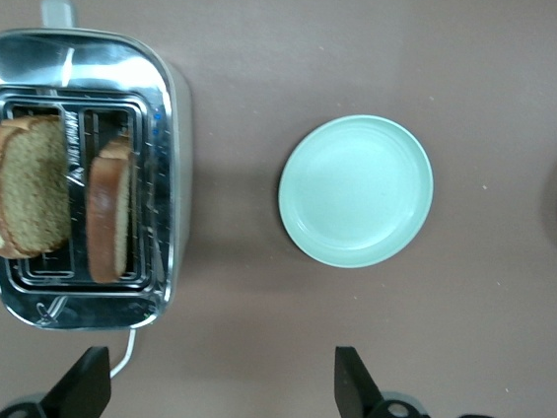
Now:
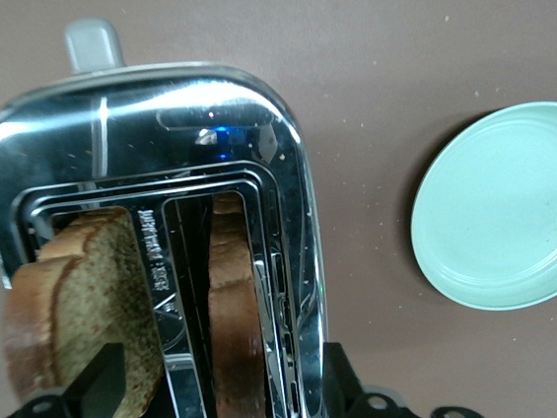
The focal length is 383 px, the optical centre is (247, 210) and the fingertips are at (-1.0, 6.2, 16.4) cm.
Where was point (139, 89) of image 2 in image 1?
[76, 40]
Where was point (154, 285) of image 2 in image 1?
[69, 161]
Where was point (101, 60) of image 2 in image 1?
[62, 22]
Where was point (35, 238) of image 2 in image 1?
out of view
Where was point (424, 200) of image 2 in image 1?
[290, 171]
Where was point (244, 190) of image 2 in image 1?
[132, 111]
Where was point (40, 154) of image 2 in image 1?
[12, 65]
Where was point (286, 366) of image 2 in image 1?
[147, 235]
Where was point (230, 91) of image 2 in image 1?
[129, 52]
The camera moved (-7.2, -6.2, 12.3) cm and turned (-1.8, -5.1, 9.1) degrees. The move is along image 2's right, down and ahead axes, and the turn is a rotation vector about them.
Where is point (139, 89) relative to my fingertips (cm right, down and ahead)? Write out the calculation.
Match in image 1: (76, 40)
Lens distortion: too large to triangulate
Depth ≈ 15.3 cm
Right of the camera = (x - centre x) × depth / focal length = (139 - 247) × 15.3 / 383 = -4.3 cm
Down from the camera = (y - centre y) × depth / focal length = (89 - 210) × 15.3 / 383 = -4.8 cm
From the fingertips = (right, down, depth) - fingertips = (-4.3, -4.8, 15.3) - (-1.0, 6.2, 16.4) = (-3.3, -11.0, -1.1) cm
Would the fingertips close on that exact spot? no
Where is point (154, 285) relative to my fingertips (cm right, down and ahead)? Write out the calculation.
Match in image 1: (69, 161)
Lens distortion: small
Without the rotation = (69, 161) rotated by (1.8, 5.1, -9.1) degrees = (102, 176)
Parallax in y = 176 - 285 = -109 px
Pixels from centre = 176 - 210 = -34 px
Depth = (focal length × move down - pixels from centre × move ahead) / parallax = (383 × (-6.2) - (-34) × 12.3) / (-109) = (-2374.6 - (-418.2)) / (-109) = -1956.4 / (-109) = 17.9 cm
Right of the camera = (x - centre x) × depth / focal length = (154 - 247) × 17.9 / 383 = -4.3 cm
Down from the camera = (y - centre y) × depth / focal length = (285 - 210) × 17.9 / 383 = 3.5 cm
From the fingertips = (right, down, depth) - fingertips = (-4.3, 3.5, 17.9) - (-1.0, 6.2, 16.4) = (-3.3, -2.7, 1.5) cm
Would the fingertips close on that exact spot? no
